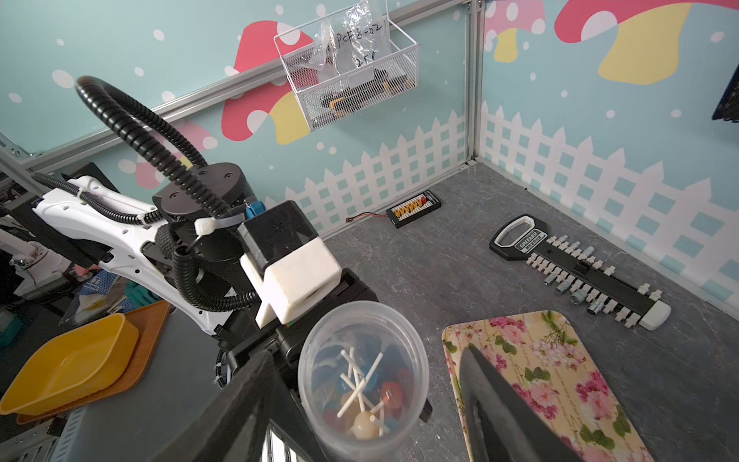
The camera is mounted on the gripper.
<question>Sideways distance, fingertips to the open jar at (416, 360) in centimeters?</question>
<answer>right by 2.3cm</answer>
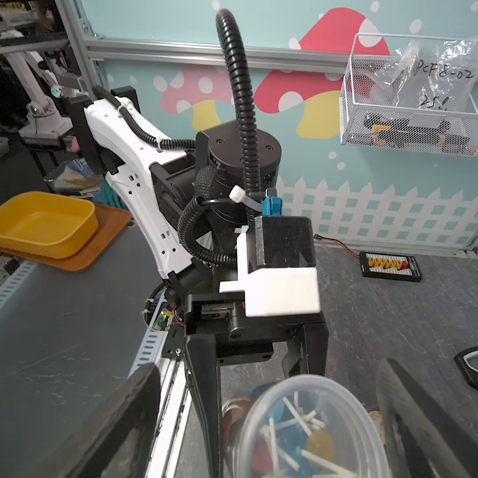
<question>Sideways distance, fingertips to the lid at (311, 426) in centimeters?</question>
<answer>right by 1.9cm</answer>
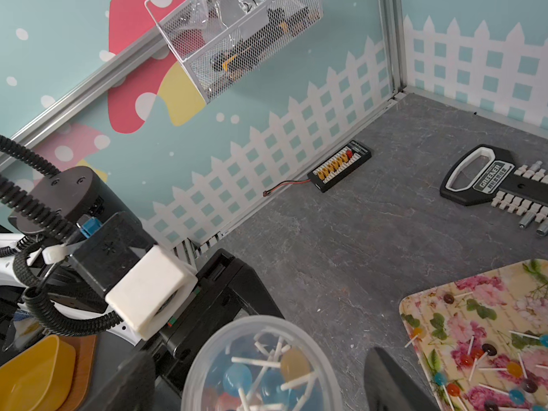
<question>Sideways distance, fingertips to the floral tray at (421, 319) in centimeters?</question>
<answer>right by 25.3cm</answer>
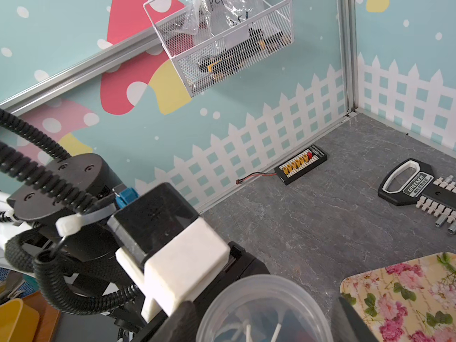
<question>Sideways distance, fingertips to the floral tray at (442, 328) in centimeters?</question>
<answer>right by 28.2cm</answer>
